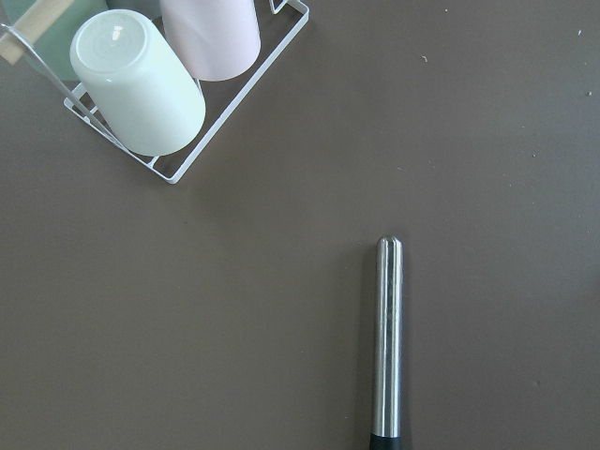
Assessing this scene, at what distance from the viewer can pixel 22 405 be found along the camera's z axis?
14.95 inches

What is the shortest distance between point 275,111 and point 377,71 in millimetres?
114

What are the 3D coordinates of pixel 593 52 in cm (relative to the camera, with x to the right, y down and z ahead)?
(31.5, -18.9, 46.5)

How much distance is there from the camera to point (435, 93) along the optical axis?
0.449 meters

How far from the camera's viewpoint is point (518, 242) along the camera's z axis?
0.424 metres

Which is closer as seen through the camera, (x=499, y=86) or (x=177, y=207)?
(x=177, y=207)

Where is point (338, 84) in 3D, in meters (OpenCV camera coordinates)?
(0.039, -0.146, 0.447)

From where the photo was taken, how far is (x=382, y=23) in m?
0.461

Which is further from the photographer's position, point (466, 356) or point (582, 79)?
point (582, 79)

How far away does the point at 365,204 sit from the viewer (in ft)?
1.394

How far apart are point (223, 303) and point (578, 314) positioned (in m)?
0.336

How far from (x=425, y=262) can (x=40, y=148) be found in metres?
0.387

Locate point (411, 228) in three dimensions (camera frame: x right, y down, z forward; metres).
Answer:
(0.107, 0.001, 0.422)

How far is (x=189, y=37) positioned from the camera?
313 millimetres

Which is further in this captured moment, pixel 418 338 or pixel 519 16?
pixel 519 16

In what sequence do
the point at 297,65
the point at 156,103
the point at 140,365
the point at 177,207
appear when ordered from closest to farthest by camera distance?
the point at 156,103
the point at 140,365
the point at 177,207
the point at 297,65

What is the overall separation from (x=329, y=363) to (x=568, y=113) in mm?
353

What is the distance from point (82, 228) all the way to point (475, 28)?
0.449 m

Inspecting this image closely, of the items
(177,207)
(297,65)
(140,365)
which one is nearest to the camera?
(140,365)

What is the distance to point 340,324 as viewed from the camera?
40.3cm

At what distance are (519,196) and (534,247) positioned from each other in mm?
53

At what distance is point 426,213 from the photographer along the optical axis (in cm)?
42.6

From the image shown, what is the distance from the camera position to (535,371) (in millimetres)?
402
